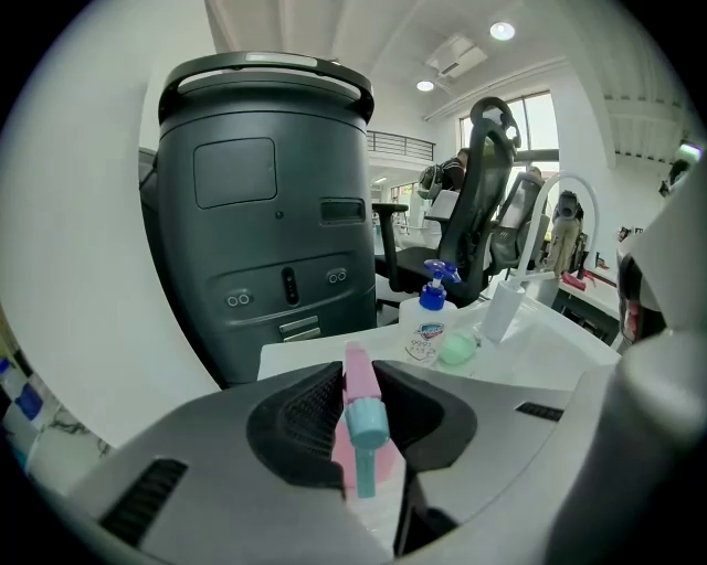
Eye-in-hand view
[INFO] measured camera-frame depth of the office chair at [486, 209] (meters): 0.510
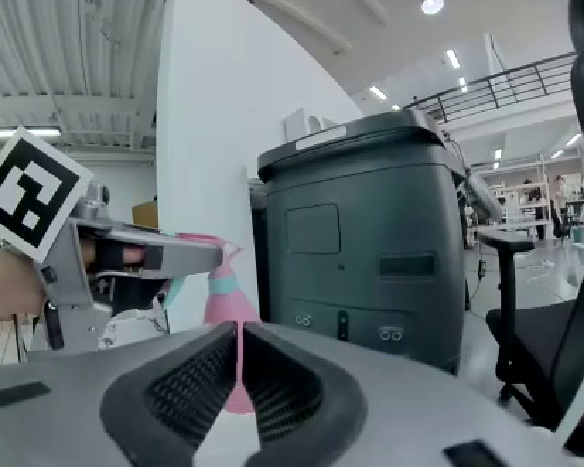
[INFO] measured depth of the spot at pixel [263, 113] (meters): 1.663
